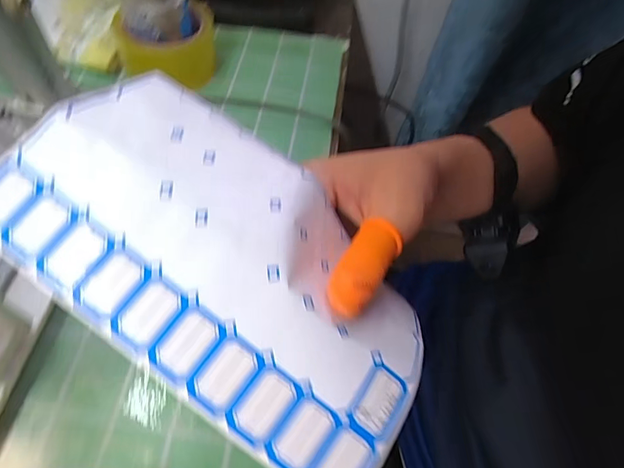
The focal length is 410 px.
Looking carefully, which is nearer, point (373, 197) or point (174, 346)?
point (174, 346)

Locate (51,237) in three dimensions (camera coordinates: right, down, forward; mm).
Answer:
(-106, 2, 164)

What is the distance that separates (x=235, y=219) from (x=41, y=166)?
0.084m

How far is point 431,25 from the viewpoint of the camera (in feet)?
1.951

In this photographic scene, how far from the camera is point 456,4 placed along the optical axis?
1.633ft

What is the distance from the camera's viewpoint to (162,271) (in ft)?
0.544

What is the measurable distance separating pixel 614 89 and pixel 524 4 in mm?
191

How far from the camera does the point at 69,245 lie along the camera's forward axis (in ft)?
0.538

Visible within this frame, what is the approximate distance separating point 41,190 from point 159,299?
6.8 centimetres

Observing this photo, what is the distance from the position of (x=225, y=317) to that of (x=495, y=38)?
449mm

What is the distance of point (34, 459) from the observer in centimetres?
24.1

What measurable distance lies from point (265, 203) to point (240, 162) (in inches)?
1.00

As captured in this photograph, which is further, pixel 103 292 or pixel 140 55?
pixel 140 55

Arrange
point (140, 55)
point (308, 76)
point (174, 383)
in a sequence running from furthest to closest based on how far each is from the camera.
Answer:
point (308, 76) → point (140, 55) → point (174, 383)

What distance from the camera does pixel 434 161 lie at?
10.26 inches

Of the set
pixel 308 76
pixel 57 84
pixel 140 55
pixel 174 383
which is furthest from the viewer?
pixel 308 76

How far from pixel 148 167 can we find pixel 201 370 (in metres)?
0.089

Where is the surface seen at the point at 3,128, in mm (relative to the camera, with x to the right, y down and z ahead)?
(-254, -86, 330)

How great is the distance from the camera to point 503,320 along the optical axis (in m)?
0.313

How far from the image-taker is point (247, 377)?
0.161m

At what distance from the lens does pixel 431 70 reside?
0.573m

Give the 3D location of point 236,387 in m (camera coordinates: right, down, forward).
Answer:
(-0.030, 0.061, 0.160)
